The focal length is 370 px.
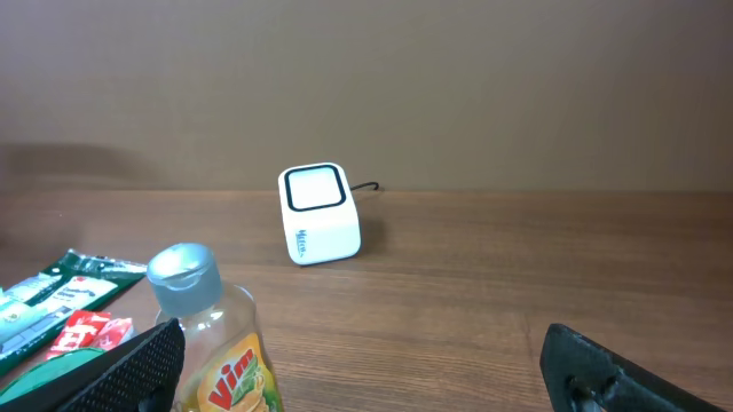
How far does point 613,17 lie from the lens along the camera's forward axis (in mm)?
480

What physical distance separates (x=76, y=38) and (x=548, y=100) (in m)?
0.779

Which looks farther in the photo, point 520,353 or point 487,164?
point 487,164

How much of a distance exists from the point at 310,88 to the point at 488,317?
1.415ft

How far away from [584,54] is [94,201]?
85.8 centimetres

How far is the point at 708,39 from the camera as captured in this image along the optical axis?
18.59 inches

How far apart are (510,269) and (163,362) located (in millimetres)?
396

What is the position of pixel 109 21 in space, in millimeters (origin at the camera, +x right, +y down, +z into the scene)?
(-418, -304, 607)

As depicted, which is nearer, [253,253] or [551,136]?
[253,253]

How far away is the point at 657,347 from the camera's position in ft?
1.008

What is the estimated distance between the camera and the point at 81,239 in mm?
561

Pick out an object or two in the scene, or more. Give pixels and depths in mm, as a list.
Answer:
- yellow bottle (218, 331): 189 mm
- white barcode scanner (318, 214): 443 mm

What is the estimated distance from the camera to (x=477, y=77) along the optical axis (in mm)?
542

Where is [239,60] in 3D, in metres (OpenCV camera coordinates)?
(-0.198, -0.234, 0.596)

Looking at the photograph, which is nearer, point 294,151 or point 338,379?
point 338,379

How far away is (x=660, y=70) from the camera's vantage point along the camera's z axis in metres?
0.496

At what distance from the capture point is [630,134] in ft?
1.762

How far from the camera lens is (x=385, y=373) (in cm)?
30.6
